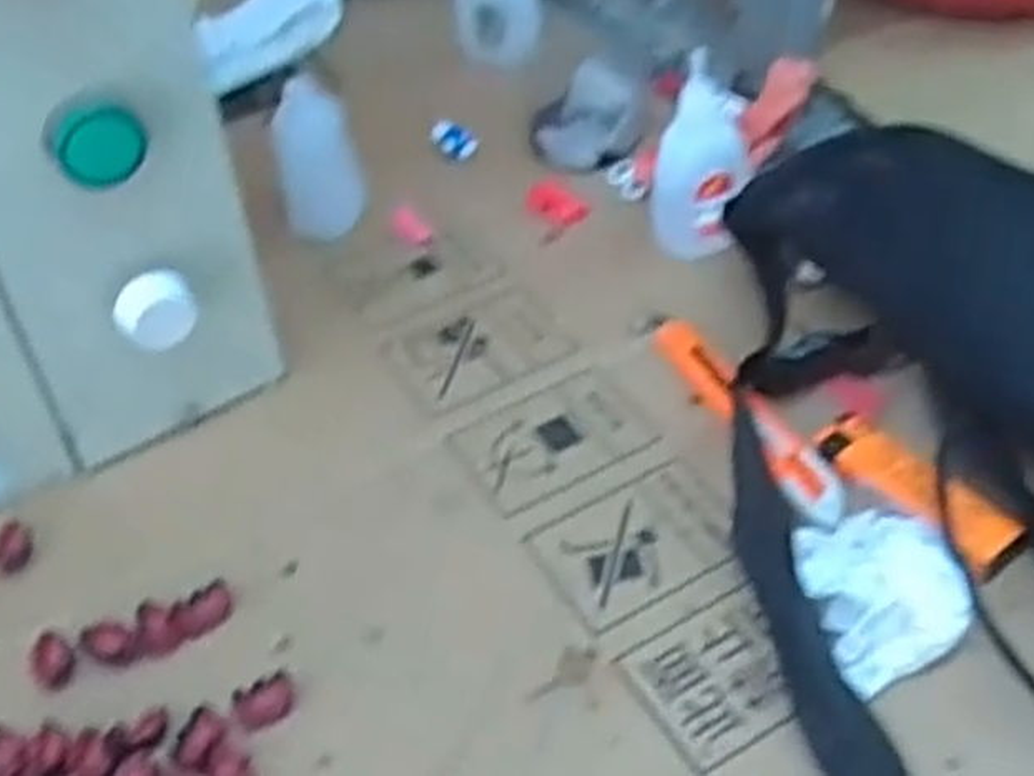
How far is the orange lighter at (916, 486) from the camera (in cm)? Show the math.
Edge pixels: (828, 424), (1011, 558)
Physical size ≈ 8.2 cm
Size in the image = √((1011 - 828)² + (558 - 424)²) = 227 px
Focal length ≈ 1280 px
Depth = focal length × physical size / size in the image = 1280 × 8.2 / 227 = 46.2 cm
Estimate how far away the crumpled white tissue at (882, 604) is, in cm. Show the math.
Edge pixels: (851, 512), (922, 670)
Physical size ≈ 5.8 cm
Size in the image = √((922 - 851)² + (670 - 512)²) = 173 px
Depth = focal length × physical size / size in the image = 1280 × 5.8 / 173 = 42.9 cm
